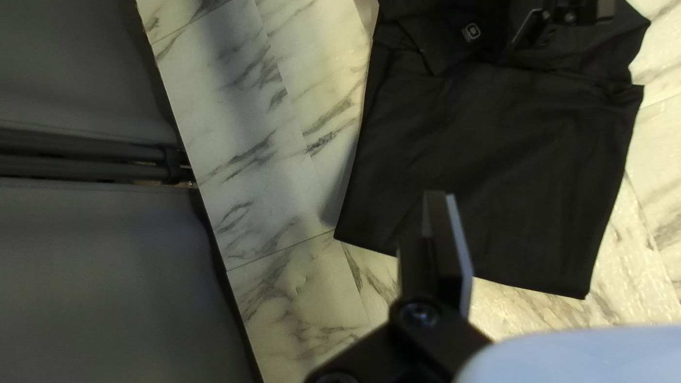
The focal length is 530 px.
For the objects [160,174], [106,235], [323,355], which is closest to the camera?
[106,235]

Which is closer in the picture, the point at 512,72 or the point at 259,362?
the point at 512,72

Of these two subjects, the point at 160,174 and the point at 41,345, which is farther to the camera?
the point at 160,174

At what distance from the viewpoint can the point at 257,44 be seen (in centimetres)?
65.1

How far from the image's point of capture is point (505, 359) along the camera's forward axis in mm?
71

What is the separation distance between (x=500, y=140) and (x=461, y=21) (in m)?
0.138

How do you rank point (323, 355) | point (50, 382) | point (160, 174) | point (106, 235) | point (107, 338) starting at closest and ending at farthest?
point (50, 382), point (107, 338), point (106, 235), point (323, 355), point (160, 174)

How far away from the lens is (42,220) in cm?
49.2

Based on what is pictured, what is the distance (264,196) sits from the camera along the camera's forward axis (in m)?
0.644

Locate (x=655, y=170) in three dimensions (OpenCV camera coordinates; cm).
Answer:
(30.4, -2.1, 48.8)

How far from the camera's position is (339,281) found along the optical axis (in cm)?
60.6

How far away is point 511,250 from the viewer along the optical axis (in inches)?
20.81

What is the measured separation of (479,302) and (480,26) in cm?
29.0

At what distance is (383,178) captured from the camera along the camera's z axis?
56.2 cm

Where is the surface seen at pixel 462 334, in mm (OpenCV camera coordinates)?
(22, 26, 94)

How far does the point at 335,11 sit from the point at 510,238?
12.69 inches

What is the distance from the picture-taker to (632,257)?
493 millimetres

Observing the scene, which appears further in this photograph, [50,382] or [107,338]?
[107,338]

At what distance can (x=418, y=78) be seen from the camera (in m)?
0.565

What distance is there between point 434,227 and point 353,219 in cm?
44.9

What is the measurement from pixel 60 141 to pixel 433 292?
0.529 meters

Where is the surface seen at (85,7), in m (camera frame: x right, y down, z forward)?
(-0.305, -0.221, 0.670)

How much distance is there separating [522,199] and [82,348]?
0.432m
